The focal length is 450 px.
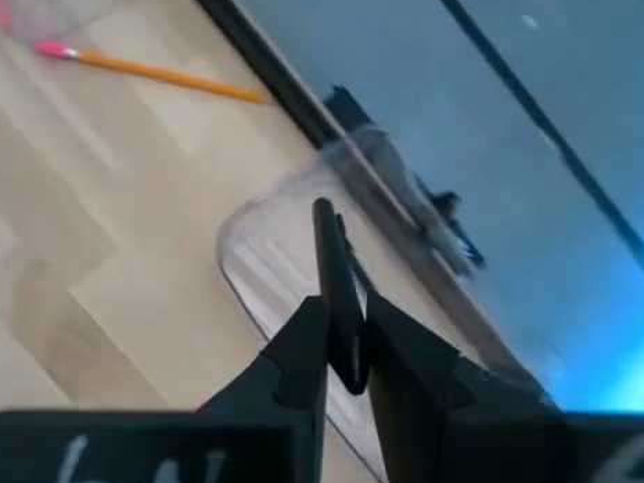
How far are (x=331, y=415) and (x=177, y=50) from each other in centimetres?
35.3

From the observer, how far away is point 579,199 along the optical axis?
59.53 inches

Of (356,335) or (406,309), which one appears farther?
(406,309)

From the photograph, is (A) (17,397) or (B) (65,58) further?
(B) (65,58)

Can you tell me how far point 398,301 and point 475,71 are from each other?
1.28 m

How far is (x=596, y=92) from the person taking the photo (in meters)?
1.50

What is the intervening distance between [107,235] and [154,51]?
169 mm

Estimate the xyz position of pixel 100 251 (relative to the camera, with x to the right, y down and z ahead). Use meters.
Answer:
(-0.176, 0.008, 0.348)

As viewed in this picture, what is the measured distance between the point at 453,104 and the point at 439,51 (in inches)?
7.24

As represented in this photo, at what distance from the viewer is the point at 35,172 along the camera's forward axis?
1.114ft

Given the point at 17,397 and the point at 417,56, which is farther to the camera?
the point at 417,56

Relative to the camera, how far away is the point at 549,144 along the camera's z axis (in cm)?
150.9

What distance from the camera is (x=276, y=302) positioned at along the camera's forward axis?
1.289 ft

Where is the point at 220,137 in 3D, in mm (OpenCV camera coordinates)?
(-91, -93, 399)

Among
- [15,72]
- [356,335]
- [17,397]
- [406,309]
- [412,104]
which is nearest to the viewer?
[356,335]

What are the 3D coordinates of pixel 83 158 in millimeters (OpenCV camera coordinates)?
(-194, -68, 354)

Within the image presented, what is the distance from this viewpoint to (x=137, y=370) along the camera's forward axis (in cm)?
34.4

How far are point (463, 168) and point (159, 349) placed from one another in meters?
1.19

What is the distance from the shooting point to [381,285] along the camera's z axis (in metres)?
0.43

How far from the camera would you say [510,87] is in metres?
1.50

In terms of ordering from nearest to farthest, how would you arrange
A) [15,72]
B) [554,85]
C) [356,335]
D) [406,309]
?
[356,335]
[15,72]
[406,309]
[554,85]

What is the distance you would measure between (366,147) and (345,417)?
0.818 feet

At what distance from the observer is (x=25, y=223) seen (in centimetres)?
33.2
